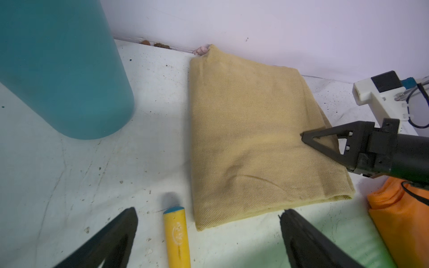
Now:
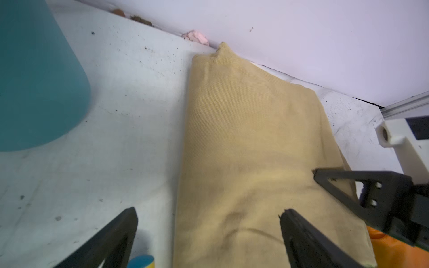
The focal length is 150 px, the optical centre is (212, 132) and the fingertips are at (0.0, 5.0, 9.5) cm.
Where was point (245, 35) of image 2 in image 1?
[243, 43]
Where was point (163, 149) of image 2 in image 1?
[184, 137]
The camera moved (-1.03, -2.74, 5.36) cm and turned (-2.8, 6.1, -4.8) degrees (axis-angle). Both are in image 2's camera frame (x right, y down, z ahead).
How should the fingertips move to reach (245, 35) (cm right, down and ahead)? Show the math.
Match in image 1: (243, 43)
Lens distortion: small, but non-square pixels can throw off triangulation
Estimated depth ≈ 25.0 cm
Right of the camera ≈ 5.5 cm
Down from the camera ≈ -15.1 cm
Offset = (right, down, depth) - fingertips = (5.5, -15.1, 25.0) - (0.0, 5.0, 9.5) = (5.5, -20.1, 15.5) cm
Between the fingers? no
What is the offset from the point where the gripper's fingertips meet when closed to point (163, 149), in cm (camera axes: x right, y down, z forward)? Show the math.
Match in image 1: (184, 137)
Lens distortion: small
With the camera's turn undone = (184, 137) rotated by (2.8, -6.1, 4.8) degrees = (167, 127)
Disparity in y = 127 - 149 = -22 px
Pixels from centre = 127 - 132 = -5 px
Depth = (focal length * move down - pixels from centre * move ahead) / disparity = (150 * (-2.74) - (-5) * 5.36) / (-22) = (-411 - (-26.8)) / (-22) = -384.2 / (-22) = 17.5 cm
Right of the camera = (x - centre x) * depth / focal length = (163 - 212) * 17.5 / 150 = -5.7 cm
Down from the camera = (y - centre y) * depth / focal length = (149 - 132) * 17.5 / 150 = 2.0 cm
Offset = (right, down, depth) - fingertips = (-5.7, 2.0, 17.5) - (0.0, 5.0, 9.5) = (-5.7, -3.0, 8.0) cm
Between the fingers? no
